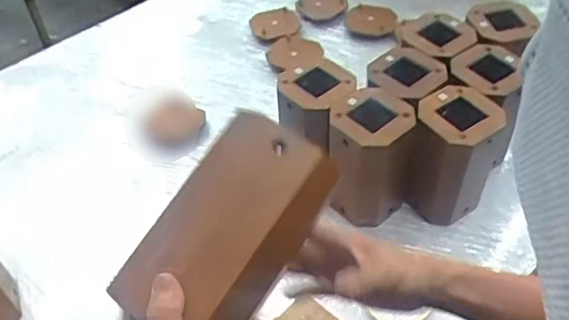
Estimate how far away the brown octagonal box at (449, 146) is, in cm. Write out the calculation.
Edges: (468, 87), (442, 225)
Actual size ~ 19.2 cm
Size in the image = sqrt((468 - 442)**2 + (225 - 87)**2) = 140 px
Focal length ~ 560 px
Depth = focal length * actual size / size in the image = 560 * 19.2 / 140 = 76.8 cm
